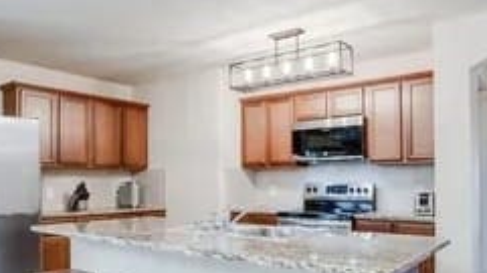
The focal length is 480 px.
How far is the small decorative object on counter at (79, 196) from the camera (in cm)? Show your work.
Endpoints: (84, 181), (74, 212)
True span ≈ 35.2 cm
Span in the image = √((84 - 74)² + (212 - 181)²) = 33 px
Distance = focal length × true span / span in the image = 480 × 35.2 / 33 = 512.0 cm
